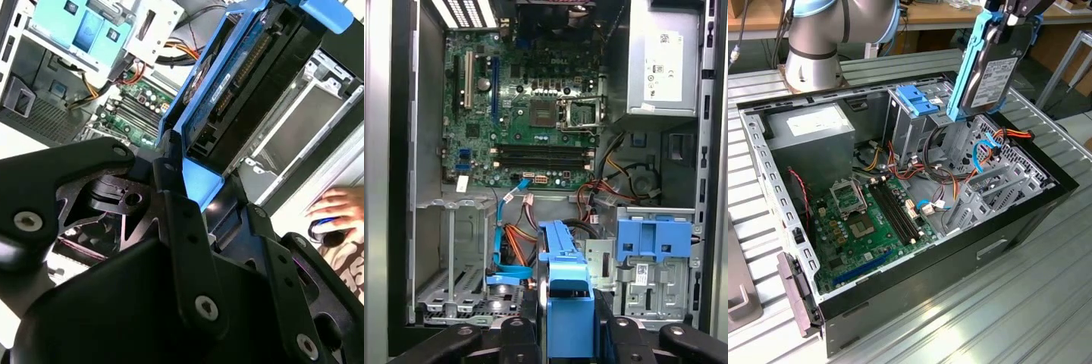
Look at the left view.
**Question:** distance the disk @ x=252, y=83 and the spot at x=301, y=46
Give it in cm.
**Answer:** 2.4 cm

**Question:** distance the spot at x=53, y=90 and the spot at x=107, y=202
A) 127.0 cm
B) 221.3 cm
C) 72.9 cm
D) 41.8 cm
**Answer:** D

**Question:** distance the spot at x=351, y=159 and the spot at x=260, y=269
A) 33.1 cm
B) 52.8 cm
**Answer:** B

